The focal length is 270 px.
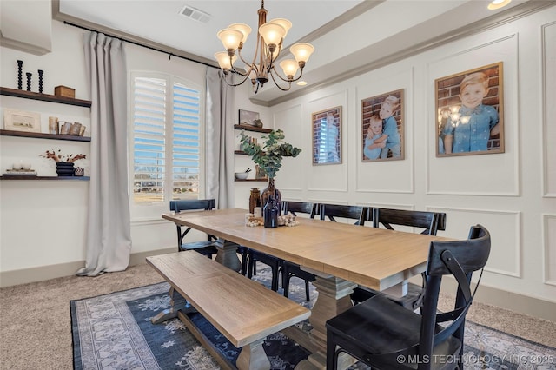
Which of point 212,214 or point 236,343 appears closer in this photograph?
point 236,343

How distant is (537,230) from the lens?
2.30 meters

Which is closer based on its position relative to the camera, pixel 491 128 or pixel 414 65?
pixel 491 128

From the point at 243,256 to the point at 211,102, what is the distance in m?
2.60

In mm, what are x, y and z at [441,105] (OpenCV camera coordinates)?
(1722, -836, 2869)

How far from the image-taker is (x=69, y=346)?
6.21 ft

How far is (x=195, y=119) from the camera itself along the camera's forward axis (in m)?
4.32

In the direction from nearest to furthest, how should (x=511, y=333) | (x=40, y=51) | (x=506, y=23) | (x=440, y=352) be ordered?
1. (x=440, y=352)
2. (x=511, y=333)
3. (x=506, y=23)
4. (x=40, y=51)

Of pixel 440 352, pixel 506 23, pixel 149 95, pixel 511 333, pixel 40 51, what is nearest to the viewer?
pixel 440 352

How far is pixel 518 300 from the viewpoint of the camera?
7.80 ft

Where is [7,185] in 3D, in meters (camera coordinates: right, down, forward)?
(-2.98, 0.00, 3.01)

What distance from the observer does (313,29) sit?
3.52m

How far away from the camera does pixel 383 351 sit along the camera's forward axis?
103 cm

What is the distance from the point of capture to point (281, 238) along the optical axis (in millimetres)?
1676

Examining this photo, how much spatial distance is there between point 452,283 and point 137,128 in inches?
169

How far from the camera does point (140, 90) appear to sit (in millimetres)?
3842

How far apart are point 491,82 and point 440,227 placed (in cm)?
168

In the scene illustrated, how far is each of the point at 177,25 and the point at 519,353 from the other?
452 centimetres

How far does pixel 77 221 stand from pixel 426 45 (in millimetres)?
4571

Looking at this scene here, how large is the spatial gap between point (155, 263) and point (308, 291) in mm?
1411

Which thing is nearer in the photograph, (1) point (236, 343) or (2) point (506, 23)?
(1) point (236, 343)

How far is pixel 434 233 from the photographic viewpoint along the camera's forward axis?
1.85m

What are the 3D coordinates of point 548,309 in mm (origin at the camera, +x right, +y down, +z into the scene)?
(2203, 1015, 2221)
